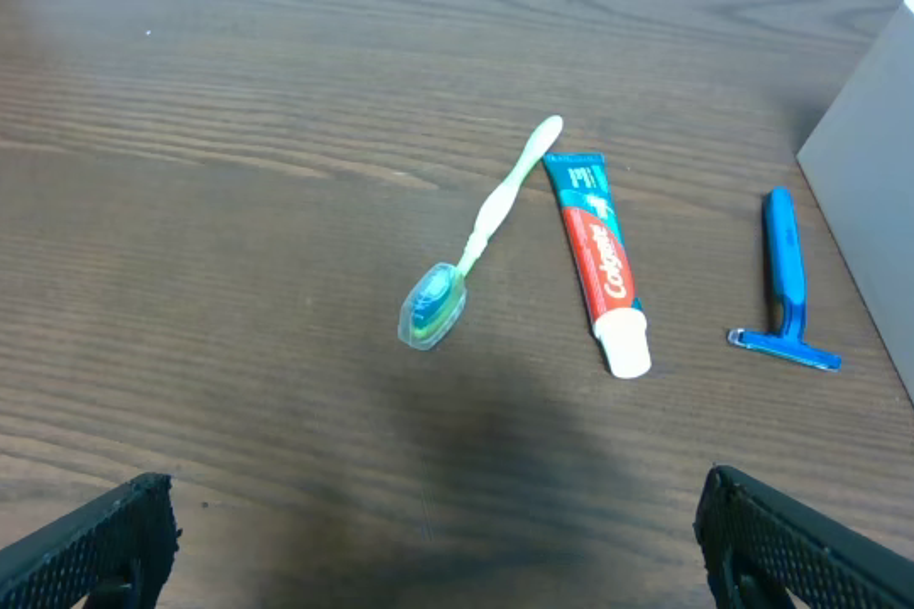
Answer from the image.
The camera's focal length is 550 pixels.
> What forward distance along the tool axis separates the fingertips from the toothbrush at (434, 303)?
14.0 cm
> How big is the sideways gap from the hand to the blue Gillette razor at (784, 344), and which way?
Right: 15.6 cm
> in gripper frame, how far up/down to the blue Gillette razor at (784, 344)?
Down: 4.6 cm
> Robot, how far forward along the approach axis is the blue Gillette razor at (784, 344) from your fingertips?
13.4 cm
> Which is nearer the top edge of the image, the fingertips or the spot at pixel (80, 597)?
The fingertips
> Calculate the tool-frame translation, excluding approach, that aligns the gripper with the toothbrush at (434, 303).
Right: 0.4 cm / down: 3.0 cm
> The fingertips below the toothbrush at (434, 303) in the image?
Yes
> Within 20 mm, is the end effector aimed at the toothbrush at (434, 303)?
No
